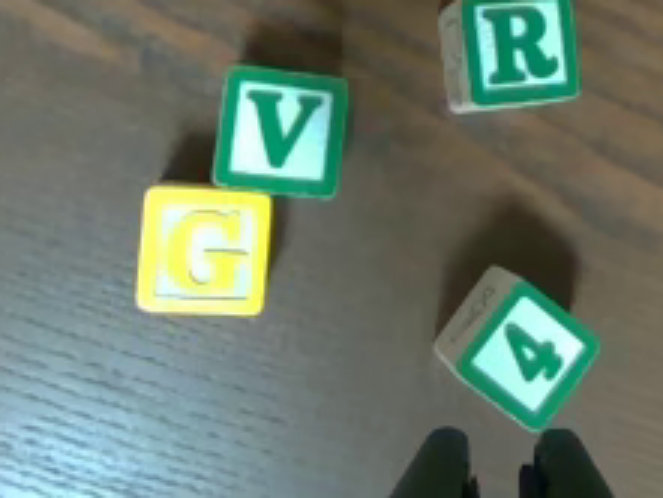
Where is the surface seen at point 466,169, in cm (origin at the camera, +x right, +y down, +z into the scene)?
(4.0, -2.3, 28.1)

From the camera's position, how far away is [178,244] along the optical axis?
247mm

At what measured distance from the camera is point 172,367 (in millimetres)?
281

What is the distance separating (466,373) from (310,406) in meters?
0.051

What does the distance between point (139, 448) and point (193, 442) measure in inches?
0.56

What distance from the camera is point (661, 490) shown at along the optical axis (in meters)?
0.295

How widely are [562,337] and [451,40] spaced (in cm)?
8.5

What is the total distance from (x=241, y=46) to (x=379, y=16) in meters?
0.039

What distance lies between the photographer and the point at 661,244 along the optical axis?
287 millimetres

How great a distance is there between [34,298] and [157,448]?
5.2 centimetres

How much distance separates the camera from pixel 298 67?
0.275 meters

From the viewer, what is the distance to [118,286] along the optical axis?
278 millimetres

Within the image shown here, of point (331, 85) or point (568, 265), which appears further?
point (568, 265)

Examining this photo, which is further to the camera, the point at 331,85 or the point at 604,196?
the point at 604,196

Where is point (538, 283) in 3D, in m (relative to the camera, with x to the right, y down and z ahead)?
(0.062, 0.010, 0.286)

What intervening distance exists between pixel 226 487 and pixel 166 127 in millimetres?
100

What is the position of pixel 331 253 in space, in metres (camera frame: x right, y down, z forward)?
(0.001, 0.001, 0.281)

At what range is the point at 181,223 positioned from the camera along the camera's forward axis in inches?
9.69

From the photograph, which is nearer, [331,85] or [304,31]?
[331,85]

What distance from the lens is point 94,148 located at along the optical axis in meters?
0.273

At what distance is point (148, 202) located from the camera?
0.805 feet
